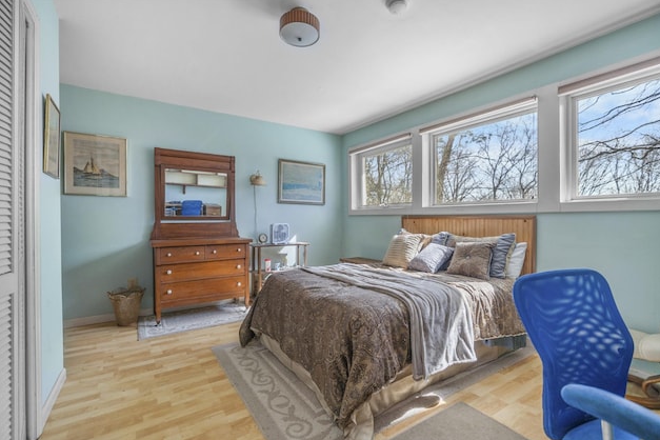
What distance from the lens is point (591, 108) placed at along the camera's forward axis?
251 cm

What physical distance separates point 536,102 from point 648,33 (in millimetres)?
753

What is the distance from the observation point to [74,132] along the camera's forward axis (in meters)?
3.24

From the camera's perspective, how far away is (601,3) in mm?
2023

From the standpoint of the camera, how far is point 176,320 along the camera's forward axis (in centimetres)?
341

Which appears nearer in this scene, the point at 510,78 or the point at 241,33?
the point at 241,33

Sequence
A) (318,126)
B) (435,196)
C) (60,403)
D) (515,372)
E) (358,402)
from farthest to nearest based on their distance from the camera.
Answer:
(318,126), (435,196), (515,372), (60,403), (358,402)

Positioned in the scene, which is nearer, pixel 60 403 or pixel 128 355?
pixel 60 403

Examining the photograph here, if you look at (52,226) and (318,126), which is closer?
(52,226)

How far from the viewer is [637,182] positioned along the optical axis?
2.29 metres

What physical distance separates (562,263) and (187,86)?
3.94 m

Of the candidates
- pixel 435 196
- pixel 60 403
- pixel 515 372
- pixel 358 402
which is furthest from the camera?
pixel 435 196

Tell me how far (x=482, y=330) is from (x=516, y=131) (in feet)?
6.65

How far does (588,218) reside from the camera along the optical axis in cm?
241

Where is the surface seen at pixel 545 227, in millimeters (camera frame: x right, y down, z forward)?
(1868, 69, 2674)

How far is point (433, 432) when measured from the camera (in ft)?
5.28

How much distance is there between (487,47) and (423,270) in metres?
1.97

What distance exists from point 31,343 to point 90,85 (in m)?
2.86

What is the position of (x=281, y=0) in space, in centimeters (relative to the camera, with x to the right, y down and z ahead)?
(-31, -142, 200)

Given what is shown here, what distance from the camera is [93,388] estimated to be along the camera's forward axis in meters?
2.01

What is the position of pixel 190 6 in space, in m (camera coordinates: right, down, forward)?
(-0.93, -1.42, 2.05)

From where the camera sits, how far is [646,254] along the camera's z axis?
2128mm

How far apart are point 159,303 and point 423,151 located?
3440mm
